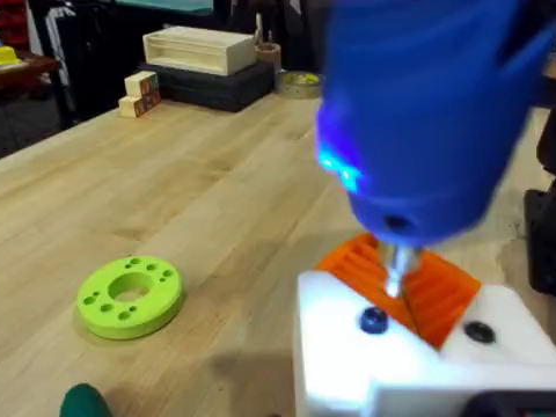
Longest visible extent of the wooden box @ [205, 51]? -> 218 mm
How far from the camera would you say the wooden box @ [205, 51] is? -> 770 mm
